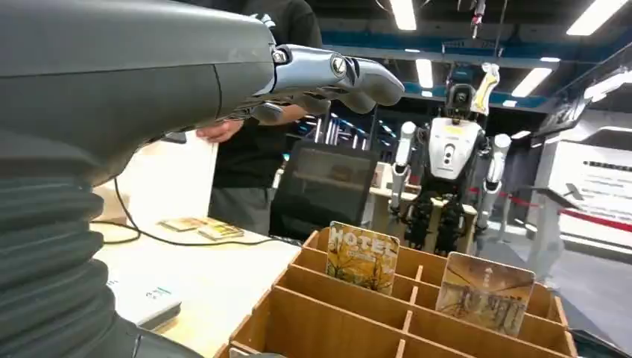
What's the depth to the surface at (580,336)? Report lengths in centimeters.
45.0 cm.
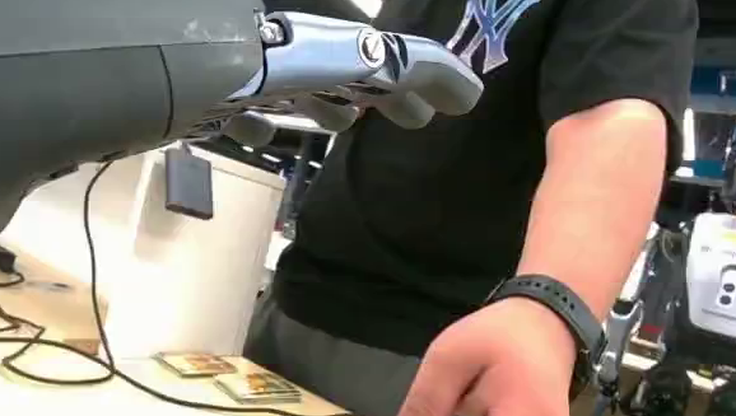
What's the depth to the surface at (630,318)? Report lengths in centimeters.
194.0 cm.
